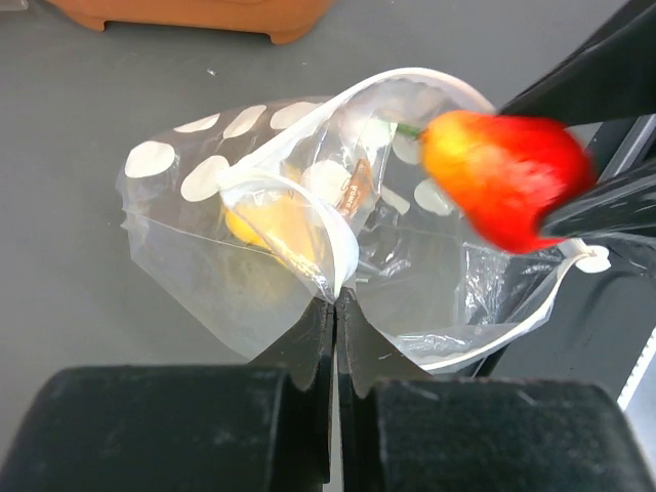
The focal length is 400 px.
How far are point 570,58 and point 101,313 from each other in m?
0.317

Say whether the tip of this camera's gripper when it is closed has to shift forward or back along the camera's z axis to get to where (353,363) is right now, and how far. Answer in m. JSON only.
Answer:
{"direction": "back", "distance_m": 0.065}

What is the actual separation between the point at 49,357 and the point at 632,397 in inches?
19.03

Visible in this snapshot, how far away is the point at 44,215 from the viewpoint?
11.16 inches

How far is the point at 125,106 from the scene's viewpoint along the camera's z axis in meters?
0.306

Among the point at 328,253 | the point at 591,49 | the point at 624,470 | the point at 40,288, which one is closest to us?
the point at 624,470

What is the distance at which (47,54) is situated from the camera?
0.979 feet

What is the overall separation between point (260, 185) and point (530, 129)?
11.5cm

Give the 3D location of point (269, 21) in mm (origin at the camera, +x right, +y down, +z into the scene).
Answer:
(-48, -169, 297)

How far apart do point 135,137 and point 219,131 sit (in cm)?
6.4

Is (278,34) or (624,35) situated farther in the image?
(278,34)

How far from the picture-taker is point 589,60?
6.55 inches

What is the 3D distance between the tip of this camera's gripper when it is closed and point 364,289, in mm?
155

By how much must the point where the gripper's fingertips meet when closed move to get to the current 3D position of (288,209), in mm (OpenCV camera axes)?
(-18, -34, 7)

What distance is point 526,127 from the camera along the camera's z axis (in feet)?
0.549

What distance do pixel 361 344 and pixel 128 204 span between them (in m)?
0.261

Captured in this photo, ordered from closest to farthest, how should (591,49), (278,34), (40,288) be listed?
(591,49) < (40,288) < (278,34)

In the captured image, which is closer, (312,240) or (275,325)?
(312,240)

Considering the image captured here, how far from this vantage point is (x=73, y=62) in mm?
302

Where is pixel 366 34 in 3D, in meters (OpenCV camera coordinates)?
(0.030, -0.193, 0.361)

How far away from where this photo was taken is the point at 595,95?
181mm

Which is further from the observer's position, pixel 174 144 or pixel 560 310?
pixel 560 310

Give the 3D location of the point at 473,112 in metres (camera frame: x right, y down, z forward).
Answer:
(0.061, -0.058, 0.173)

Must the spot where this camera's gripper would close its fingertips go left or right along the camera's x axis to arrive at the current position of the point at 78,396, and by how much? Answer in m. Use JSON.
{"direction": "left", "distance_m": 0.023}

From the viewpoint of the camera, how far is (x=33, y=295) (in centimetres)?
27.5

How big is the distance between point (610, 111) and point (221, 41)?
28.6cm

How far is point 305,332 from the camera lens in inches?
4.06
